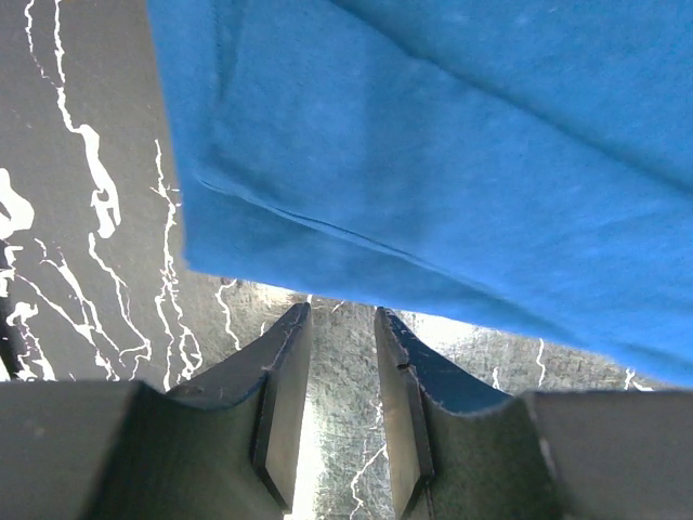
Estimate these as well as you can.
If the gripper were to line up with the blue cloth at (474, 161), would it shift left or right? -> Right.
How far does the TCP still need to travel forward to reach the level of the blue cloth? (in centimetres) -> Roughly 5.3 cm.
